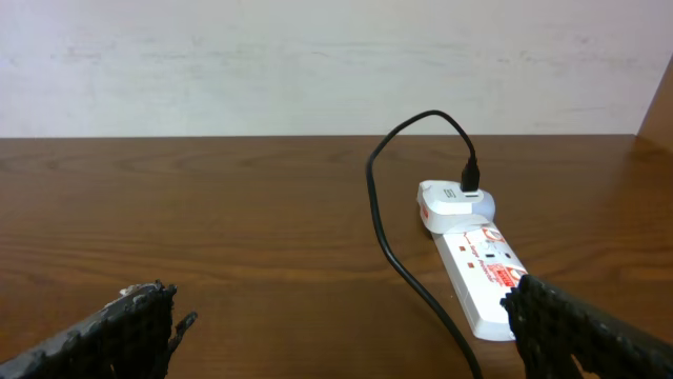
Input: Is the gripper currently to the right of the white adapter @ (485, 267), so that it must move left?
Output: no
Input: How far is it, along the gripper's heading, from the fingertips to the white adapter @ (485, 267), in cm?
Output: Roughly 17.5cm ahead of the tips.
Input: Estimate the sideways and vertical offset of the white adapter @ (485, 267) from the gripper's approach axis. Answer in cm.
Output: It's 13.4cm right and 11.9cm down in the gripper's frame.
